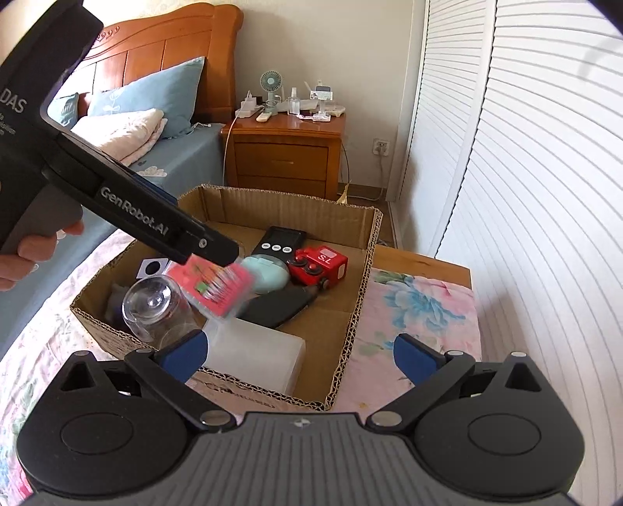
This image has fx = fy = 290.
Distance of the spot at pixel 70,378 from the lens in cm? 6.1
Given the spot at pixel 310,208 and the spot at pixel 372,186, return the one farther from the camera. spot at pixel 372,186
Quick check: how far is the spot at pixel 308,392 from the spot at pixel 349,366 in cm? 5.5
Compute the depth of the spot at pixel 243,114 in camera coordinates. (in cm) 111.3
How far is the spot at pixel 308,392 from where the picture was taken in cm? 22.8
Let me know the depth of the spot at pixel 532,253. (in cm) 31.8
